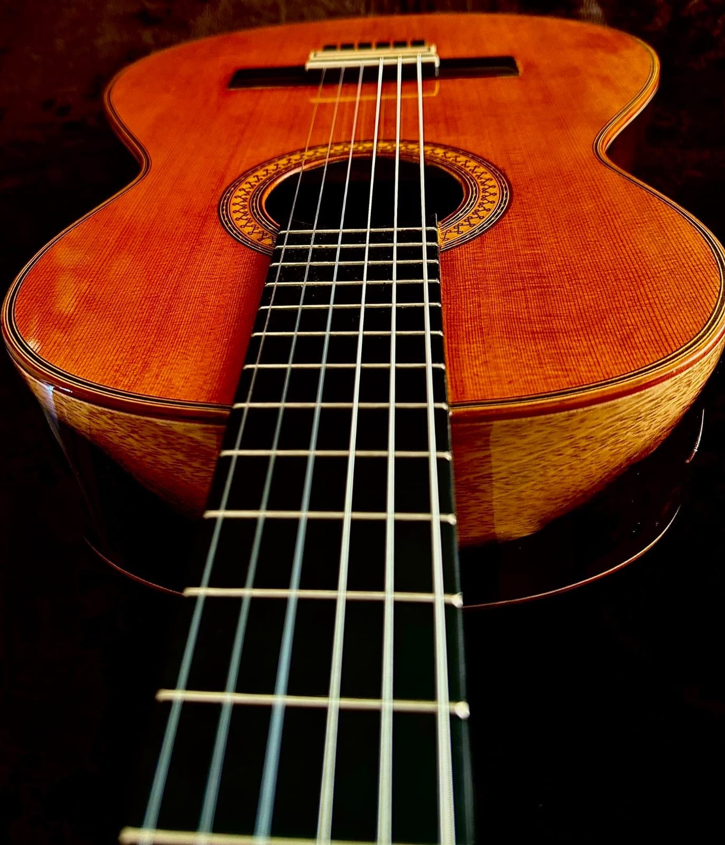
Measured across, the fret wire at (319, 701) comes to 0.002 meters.
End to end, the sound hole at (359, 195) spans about 0.088 meters.
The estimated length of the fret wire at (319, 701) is 0.057 meters.
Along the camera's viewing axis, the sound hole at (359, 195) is 0.381 meters out.
